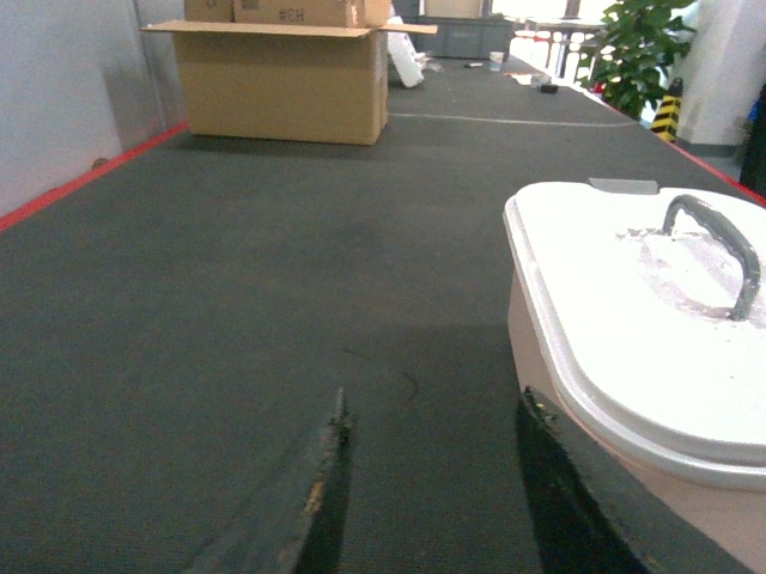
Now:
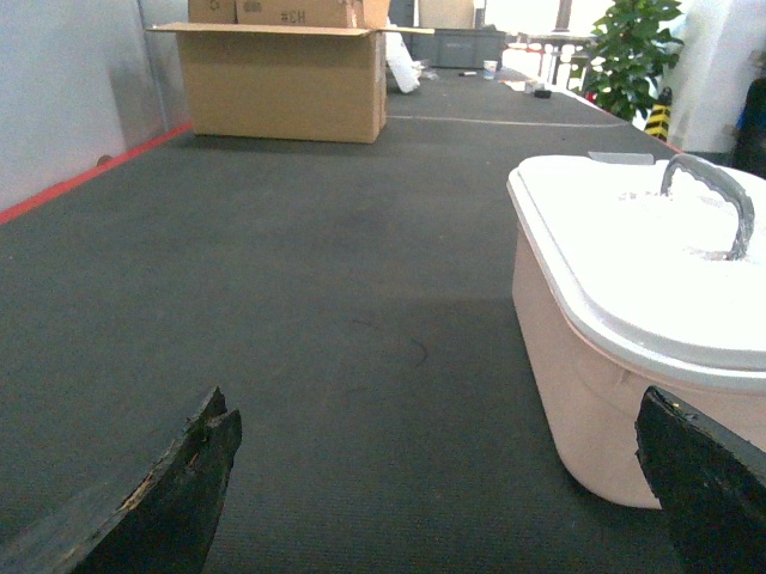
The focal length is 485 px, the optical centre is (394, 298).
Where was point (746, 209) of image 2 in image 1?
[751, 267]
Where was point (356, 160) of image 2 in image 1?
[354, 165]
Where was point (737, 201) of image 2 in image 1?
[742, 256]
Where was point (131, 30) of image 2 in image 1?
[126, 27]
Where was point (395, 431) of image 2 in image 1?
[381, 477]
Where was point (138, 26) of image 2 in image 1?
[133, 24]
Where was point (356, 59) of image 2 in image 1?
[355, 59]
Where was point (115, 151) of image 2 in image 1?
[111, 153]
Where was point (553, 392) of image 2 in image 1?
hidden
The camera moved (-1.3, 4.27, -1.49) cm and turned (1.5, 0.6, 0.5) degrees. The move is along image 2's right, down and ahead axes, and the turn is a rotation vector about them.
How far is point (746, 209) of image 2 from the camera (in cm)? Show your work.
Same point in image 1: (751, 267)
Lens distortion: small
Without the rotation = (751, 267) rotated by (-1.5, -0.6, -0.5) degrees = (743, 277)
Disparity in y = 277 - 209 = 68 px
Pixels from centre = 277 - 298 = -21 px
Depth = (focal length * move down - pixels from centre * move ahead) / disparity = (485 * 4.27 - (-21) * (-1.49)) / 68 = (2070.95 - 31.29) / 68 = 2039.66 / 68 = 30.0 cm
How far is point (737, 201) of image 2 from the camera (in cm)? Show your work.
Same point in image 1: (742, 256)
Lens distortion: small
Without the rotation = (742, 256) rotated by (-1.5, -0.6, -0.5) degrees = (733, 266)
Disparity in y = 266 - 201 = 65 px
Pixels from centre = 266 - 298 = -32 px
Depth = (focal length * move down - pixels from centre * move ahead) / disparity = (485 * 4.27 - (-32) * (-1.49)) / 65 = (2070.95 - 47.68) / 65 = 2023.27 / 65 = 31.1 cm
